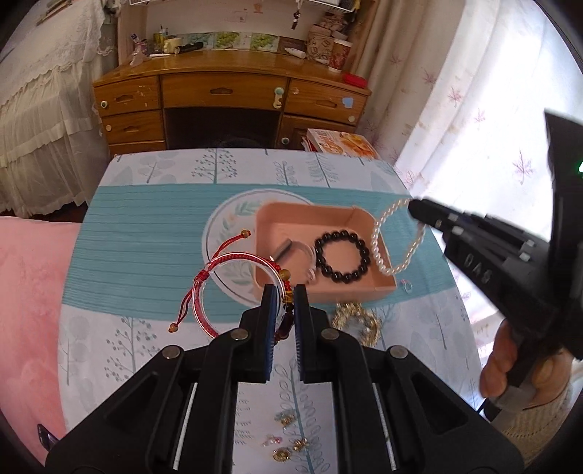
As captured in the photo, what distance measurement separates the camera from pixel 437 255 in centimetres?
35.5

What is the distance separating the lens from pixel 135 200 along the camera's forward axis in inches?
12.06

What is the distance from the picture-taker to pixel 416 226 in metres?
0.388

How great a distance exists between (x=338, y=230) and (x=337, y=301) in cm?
11.7

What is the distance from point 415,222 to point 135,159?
0.577 meters

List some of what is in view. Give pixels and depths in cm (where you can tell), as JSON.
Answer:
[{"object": "pink tray", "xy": [379, 288], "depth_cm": 24.1}, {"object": "pearl bracelet", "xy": [395, 237]}, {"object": "red bracelet", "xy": [233, 281]}]

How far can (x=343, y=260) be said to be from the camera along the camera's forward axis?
12.16 inches

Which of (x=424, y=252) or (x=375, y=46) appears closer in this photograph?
(x=424, y=252)

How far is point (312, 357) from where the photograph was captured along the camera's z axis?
0.069 metres

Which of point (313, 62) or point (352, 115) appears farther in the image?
point (313, 62)

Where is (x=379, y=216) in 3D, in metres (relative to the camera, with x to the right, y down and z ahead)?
(0.170, -0.023, 0.384)

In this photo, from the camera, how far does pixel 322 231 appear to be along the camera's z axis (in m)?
0.334

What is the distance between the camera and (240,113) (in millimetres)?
796

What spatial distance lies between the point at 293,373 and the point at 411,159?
0.688 m

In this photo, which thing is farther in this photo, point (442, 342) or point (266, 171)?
point (266, 171)

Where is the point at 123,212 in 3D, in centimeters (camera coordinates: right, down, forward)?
(-25.8, -2.6, 28.8)

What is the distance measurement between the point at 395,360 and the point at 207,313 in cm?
22.2

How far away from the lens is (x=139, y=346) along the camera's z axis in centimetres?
19.0
